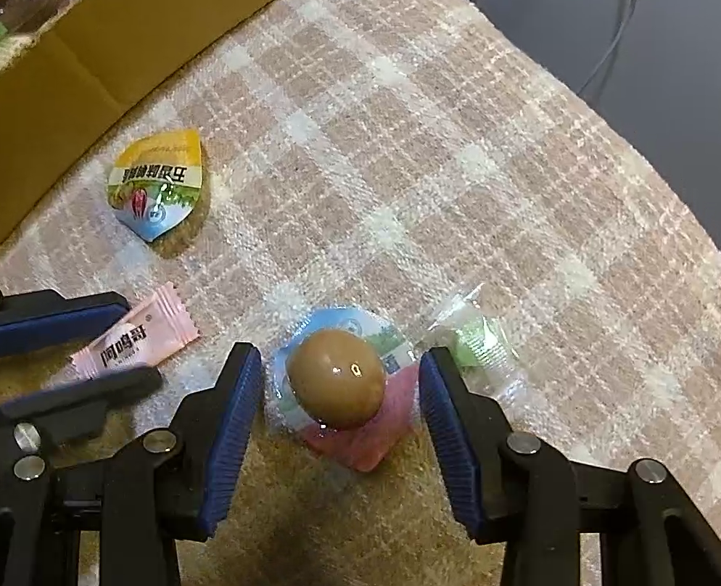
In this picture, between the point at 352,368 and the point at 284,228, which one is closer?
the point at 352,368

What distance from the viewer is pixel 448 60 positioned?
145mm

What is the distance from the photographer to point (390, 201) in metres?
0.14

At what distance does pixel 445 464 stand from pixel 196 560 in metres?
0.09

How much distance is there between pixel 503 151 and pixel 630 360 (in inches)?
3.15

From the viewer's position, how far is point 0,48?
126 mm

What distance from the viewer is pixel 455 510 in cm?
7.9

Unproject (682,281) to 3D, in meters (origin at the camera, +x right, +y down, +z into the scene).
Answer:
(0.111, -0.001, 0.125)

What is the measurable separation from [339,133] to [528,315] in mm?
85

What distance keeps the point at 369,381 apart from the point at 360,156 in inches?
2.86

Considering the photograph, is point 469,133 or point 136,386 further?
point 469,133

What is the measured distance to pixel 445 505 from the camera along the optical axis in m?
0.12

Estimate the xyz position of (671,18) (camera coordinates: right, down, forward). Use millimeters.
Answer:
(367, -299, 346)

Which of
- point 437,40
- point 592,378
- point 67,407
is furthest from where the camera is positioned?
point 437,40

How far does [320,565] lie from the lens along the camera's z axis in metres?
0.12

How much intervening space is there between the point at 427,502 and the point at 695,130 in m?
0.58

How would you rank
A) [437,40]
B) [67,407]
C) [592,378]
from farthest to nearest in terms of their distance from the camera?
1. [437,40]
2. [592,378]
3. [67,407]

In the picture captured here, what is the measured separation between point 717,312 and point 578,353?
61 millimetres

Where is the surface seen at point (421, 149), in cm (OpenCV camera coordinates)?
(2.0, -4.6, 14.0)

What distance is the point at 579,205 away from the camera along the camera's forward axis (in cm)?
13.2

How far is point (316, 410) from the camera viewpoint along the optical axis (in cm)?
11.3

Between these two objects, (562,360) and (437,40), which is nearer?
(562,360)

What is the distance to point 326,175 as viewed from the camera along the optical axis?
0.14 meters
